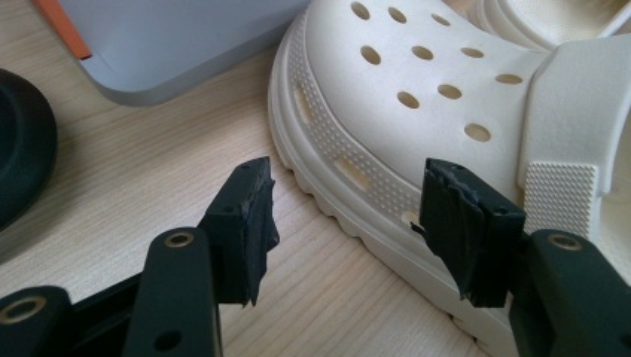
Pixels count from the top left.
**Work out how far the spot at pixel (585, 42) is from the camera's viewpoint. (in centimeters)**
Close to 11.0 cm.

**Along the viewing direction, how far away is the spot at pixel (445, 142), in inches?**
4.6 in, roughly.

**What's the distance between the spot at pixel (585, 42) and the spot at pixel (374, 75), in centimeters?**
My estimate is 7.2 cm.

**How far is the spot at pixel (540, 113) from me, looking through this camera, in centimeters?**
About 10.1 cm.

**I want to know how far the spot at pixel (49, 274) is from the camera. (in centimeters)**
Somewhere near 12.8 cm.

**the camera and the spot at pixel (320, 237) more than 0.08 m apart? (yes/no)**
yes

